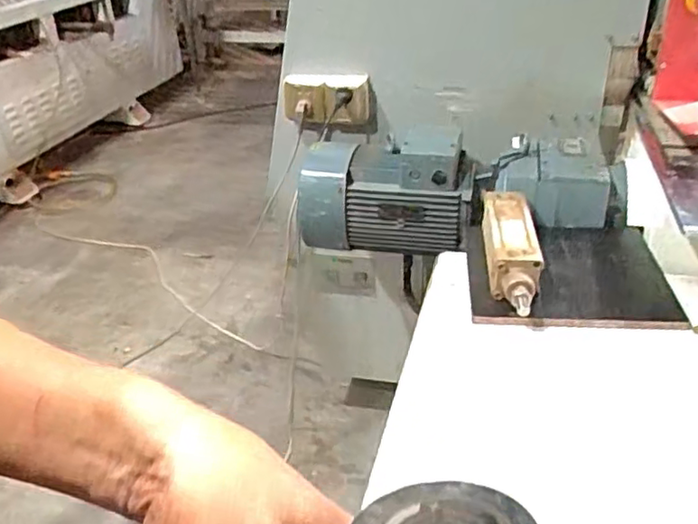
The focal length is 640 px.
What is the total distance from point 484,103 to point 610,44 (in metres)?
0.259

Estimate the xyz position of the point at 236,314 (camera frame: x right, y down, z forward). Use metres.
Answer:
(-0.406, 0.190, 2.313)

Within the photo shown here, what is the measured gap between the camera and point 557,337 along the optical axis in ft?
2.800

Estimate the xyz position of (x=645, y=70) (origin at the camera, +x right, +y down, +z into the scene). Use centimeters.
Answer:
(54.7, -35.5, 118.6)

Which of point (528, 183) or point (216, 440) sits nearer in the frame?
point (216, 440)

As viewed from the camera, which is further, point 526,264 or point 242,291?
point 242,291

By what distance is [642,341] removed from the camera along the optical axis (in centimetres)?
83.4

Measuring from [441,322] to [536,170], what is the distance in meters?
0.353

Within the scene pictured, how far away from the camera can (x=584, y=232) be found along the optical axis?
102.7 cm

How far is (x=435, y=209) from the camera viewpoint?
111.7cm

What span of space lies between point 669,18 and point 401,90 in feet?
1.824

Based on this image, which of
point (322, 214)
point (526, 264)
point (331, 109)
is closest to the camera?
point (526, 264)

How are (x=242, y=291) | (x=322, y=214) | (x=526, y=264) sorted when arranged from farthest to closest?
(x=242, y=291), (x=322, y=214), (x=526, y=264)

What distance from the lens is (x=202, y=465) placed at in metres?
0.258

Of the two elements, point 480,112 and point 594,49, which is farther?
point 480,112

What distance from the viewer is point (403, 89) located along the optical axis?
4.692ft

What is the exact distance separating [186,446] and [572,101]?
1.174 metres

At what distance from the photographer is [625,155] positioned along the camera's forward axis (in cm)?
121.0

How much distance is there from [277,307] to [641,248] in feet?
4.670

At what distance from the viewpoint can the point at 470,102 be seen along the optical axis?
1.296 metres

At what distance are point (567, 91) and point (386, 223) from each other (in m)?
0.443

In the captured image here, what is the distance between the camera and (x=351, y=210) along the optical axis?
1.185 m

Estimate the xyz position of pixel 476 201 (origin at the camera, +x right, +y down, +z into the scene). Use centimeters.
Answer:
(22.0, -10.5, 110.9)
